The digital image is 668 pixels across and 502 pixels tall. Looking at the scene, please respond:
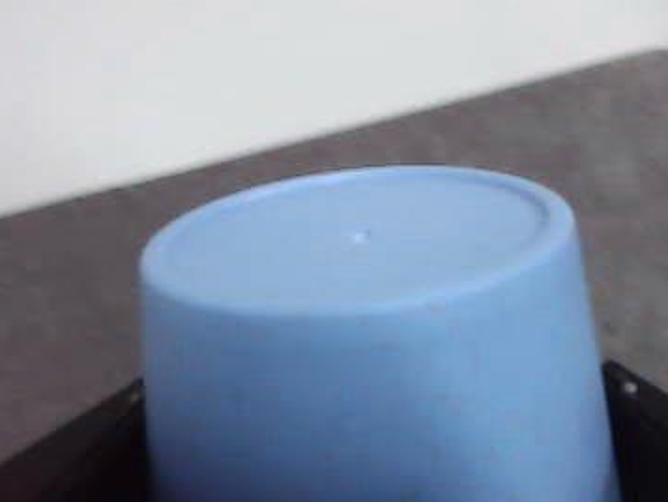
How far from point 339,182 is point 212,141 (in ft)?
1.67

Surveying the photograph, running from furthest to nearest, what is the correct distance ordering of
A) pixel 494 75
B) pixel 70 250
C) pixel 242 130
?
pixel 494 75 > pixel 242 130 > pixel 70 250

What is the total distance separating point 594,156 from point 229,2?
295mm

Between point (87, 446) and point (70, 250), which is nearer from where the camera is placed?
point (87, 446)

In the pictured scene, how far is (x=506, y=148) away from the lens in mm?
653

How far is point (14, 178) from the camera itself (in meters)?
0.57

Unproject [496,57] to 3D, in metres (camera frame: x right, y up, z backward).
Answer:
(0.137, 0.163, -0.704)

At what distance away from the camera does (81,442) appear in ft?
0.35

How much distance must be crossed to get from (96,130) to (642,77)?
490 mm

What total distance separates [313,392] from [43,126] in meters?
0.51

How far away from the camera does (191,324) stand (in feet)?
0.31

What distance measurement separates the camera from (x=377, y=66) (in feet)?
2.15

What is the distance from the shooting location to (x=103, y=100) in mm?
568

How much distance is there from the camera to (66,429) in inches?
4.35

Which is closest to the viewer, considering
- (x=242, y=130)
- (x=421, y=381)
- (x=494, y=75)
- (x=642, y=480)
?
(x=421, y=381)

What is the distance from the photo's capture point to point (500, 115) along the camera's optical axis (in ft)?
2.31

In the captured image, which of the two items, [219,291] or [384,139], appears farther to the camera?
[384,139]

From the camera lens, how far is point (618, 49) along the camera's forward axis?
76.3 centimetres

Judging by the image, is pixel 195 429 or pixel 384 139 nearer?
pixel 195 429

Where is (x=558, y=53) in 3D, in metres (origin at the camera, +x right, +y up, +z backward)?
(0.197, 0.174, -0.732)

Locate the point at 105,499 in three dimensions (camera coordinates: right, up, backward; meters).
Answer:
(-0.028, -0.031, -0.108)

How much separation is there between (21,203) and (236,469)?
52.7 cm

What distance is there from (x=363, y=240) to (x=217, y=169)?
53.6 centimetres
